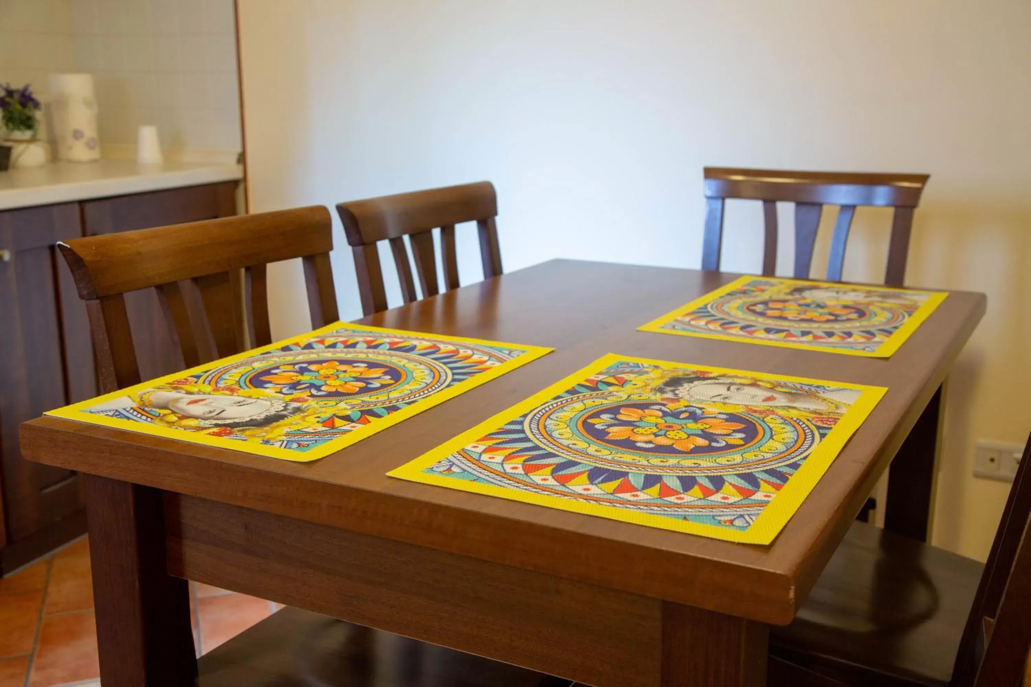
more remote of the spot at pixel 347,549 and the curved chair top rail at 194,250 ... The curved chair top rail at 194,250
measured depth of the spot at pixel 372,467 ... 1.42 m
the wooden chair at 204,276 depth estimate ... 1.88 m
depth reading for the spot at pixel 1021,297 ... 2.58 m
